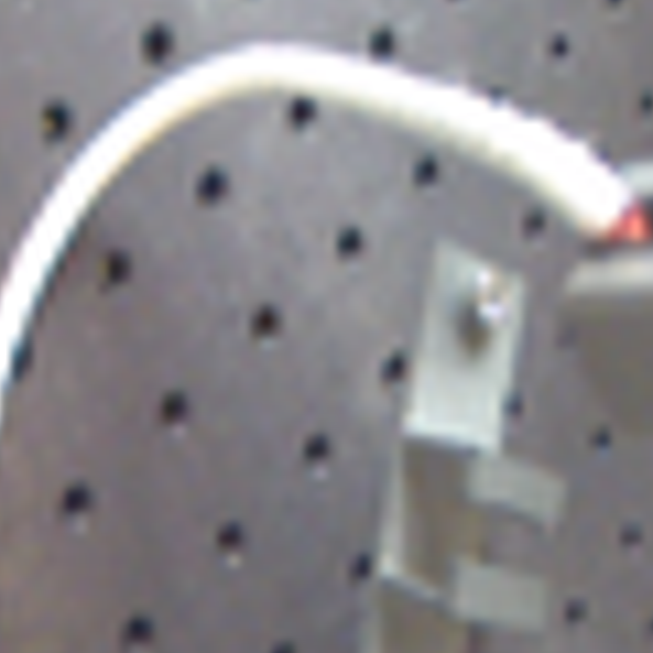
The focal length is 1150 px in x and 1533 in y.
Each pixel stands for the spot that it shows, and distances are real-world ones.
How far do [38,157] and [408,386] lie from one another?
9.5 centimetres

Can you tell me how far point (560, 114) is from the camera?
0.29 metres

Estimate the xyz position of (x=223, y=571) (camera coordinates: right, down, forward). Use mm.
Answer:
(-22, 39, 238)

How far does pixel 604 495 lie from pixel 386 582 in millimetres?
76

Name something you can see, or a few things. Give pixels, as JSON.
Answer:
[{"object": "cable", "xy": [233, 70]}]

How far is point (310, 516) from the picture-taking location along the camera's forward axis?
24.9 centimetres

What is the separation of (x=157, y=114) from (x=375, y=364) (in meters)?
0.08

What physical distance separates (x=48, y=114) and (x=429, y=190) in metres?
0.09

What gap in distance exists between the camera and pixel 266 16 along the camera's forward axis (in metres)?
0.24

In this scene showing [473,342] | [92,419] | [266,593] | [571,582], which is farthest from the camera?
[571,582]

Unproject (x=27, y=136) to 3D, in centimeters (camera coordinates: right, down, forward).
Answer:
(-5.7, -2.7, 21.1)

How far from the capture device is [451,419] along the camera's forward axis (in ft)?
0.87

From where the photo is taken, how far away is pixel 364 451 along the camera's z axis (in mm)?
256

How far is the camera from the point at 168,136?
0.23 meters

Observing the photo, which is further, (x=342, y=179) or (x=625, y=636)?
(x=625, y=636)

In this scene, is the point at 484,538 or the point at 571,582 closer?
the point at 484,538

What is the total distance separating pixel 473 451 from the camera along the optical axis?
238mm

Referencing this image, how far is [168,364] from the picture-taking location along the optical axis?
0.23 meters
